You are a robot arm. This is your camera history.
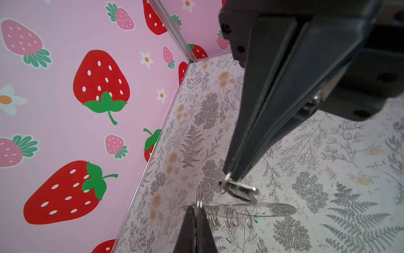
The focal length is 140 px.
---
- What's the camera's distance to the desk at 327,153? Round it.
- Around 12 in.
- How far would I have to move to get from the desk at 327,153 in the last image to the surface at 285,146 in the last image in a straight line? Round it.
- Around 3 in.
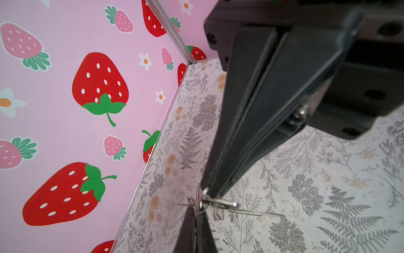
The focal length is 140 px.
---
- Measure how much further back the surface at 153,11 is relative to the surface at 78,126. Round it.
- Around 6 in.
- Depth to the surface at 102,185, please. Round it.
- Around 20 in.
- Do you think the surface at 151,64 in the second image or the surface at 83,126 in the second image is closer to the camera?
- The surface at 83,126 in the second image.
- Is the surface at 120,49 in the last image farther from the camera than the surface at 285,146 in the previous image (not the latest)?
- Yes.
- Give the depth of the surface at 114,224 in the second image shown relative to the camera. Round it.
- Around 21 in.
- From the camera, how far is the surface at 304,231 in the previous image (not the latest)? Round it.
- Around 11 in.
